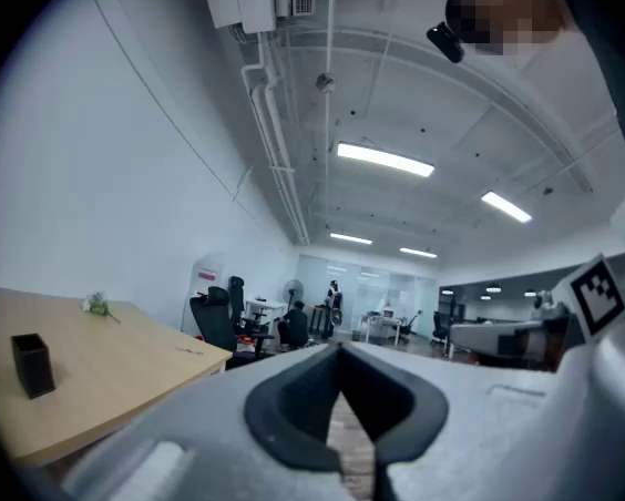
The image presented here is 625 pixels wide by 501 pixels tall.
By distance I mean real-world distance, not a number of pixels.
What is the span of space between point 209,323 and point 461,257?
6.385 metres

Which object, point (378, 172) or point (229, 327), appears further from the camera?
point (378, 172)

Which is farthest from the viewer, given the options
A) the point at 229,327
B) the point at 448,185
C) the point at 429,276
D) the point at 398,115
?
the point at 429,276

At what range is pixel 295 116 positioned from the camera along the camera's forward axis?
192.7 centimetres

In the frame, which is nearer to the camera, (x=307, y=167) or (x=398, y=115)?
(x=398, y=115)

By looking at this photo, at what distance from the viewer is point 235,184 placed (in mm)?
2239

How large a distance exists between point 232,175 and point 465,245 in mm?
6378

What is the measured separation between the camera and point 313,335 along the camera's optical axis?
164.34 inches

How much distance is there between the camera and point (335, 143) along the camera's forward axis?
279.3 centimetres

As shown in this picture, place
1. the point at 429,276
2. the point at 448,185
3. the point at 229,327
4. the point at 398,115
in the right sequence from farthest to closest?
the point at 429,276 > the point at 448,185 > the point at 398,115 > the point at 229,327

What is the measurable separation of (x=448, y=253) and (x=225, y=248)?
6.477m

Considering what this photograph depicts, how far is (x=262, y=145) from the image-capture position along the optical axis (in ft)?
8.731

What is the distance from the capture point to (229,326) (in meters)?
1.570

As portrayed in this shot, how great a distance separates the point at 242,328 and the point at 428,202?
192.35 inches

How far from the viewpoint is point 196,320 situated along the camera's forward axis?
1.183 m

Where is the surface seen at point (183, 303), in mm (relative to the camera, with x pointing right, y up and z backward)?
(-1426, -550, -1572)

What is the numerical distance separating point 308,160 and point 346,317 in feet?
14.508

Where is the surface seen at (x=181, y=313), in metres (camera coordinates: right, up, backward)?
(-1.450, -0.655, -1.538)

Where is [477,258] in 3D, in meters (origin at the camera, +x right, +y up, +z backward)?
(4.818, -0.185, -3.555)

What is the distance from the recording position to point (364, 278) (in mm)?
5058

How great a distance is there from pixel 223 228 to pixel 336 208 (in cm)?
384.1

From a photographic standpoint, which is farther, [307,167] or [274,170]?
[307,167]

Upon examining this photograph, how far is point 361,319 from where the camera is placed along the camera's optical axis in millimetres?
4725
